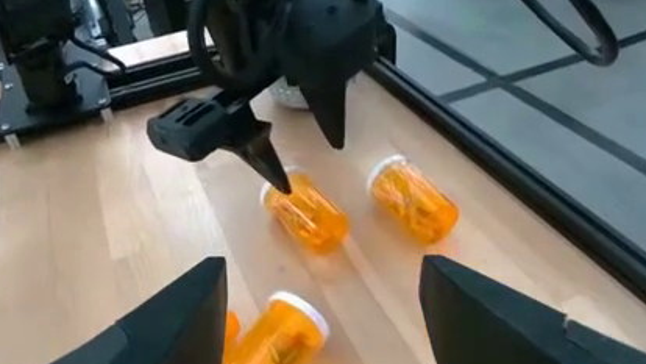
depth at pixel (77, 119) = 0.560 metres
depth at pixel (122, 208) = 0.456 metres
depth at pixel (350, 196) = 0.460 metres
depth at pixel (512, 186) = 0.451 metres
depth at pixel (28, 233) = 0.434 metres
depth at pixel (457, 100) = 2.220 metres
